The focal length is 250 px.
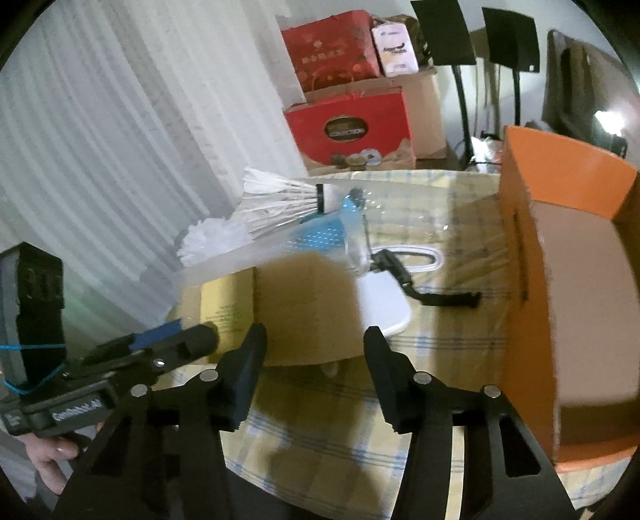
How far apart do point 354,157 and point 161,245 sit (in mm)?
525

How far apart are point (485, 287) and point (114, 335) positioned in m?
0.62

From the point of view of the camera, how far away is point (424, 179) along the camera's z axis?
0.29m

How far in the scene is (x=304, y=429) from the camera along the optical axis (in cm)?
15.7

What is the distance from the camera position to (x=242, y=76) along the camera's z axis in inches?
14.76

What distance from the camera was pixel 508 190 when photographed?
0.18 m

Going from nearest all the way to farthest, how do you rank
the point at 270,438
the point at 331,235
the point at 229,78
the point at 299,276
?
the point at 299,276 → the point at 270,438 → the point at 331,235 → the point at 229,78

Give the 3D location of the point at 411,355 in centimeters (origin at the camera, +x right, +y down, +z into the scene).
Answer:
(7.5, 6.9, 17.0)

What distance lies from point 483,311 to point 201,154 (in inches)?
18.23

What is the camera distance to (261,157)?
18.76 inches

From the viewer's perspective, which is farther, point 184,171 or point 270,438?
point 184,171

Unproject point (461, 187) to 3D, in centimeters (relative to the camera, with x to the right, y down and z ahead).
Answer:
(18.9, -10.0, 26.3)

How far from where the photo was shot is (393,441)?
0.433 ft

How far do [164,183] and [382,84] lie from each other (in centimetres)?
55.9

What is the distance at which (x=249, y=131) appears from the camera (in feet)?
1.42

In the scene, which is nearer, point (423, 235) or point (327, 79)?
point (423, 235)

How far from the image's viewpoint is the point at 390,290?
19.3 centimetres
